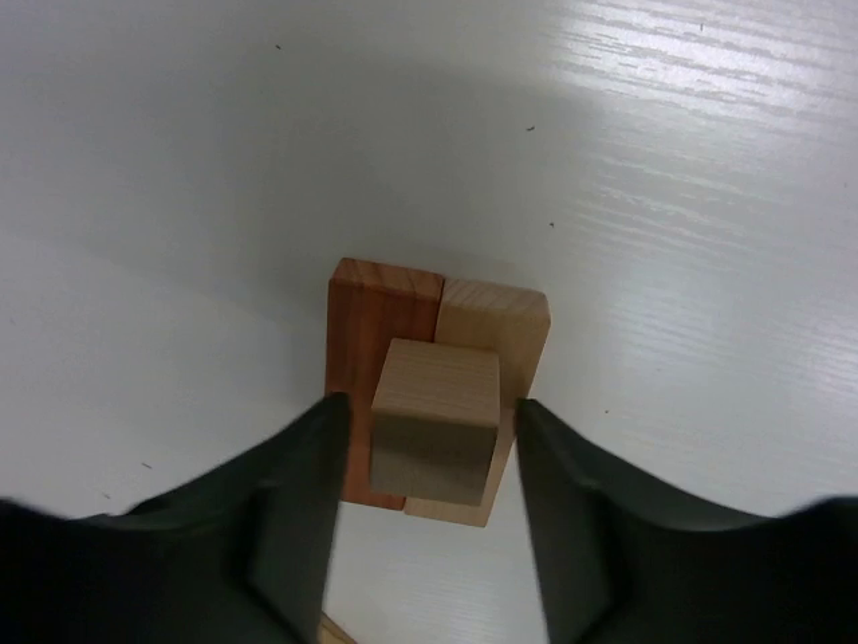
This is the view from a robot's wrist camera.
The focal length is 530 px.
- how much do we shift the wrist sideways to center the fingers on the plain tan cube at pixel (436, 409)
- 0.2 centimeters right
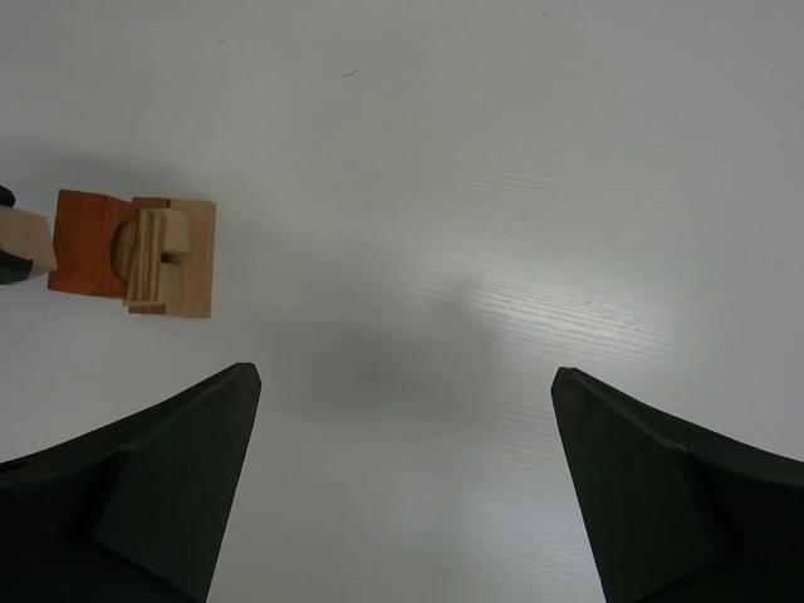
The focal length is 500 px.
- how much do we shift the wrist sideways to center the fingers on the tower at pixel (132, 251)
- 17.4 centimeters left
